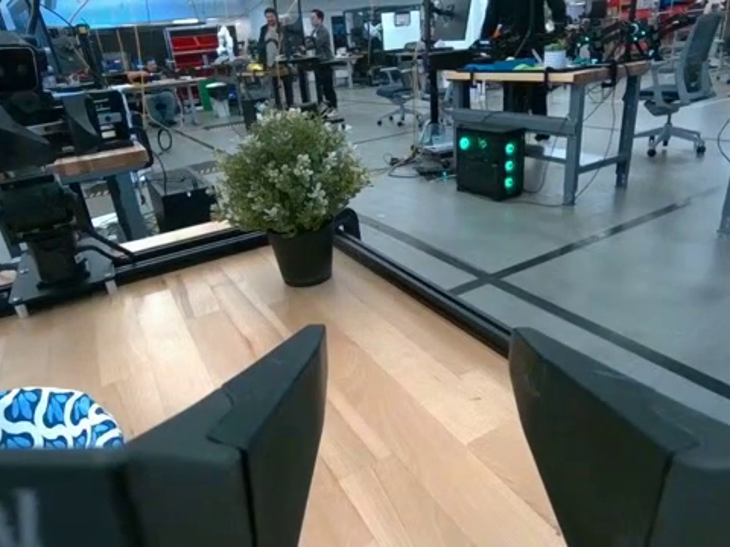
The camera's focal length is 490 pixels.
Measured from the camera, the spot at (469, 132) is 383.4 cm away.
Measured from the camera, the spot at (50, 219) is 61.5 cm away.
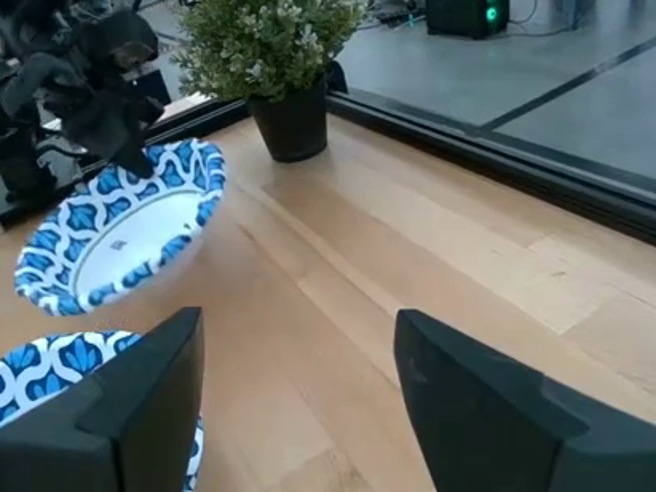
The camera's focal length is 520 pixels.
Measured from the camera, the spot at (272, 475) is 26.6 cm away.
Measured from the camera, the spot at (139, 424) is 6.0 cm away.
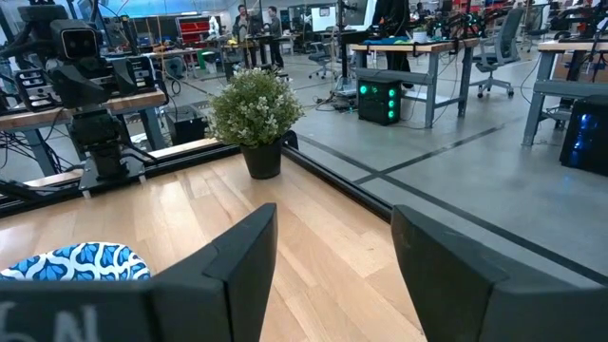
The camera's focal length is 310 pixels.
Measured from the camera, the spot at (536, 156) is 262.9 cm away.
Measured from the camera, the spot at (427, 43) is 309.4 cm away.
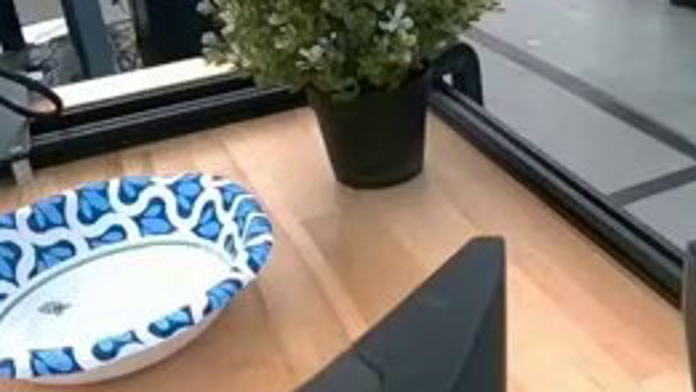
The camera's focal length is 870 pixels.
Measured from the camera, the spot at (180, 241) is 56.7 cm away.
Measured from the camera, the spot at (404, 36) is 51.6 cm away.
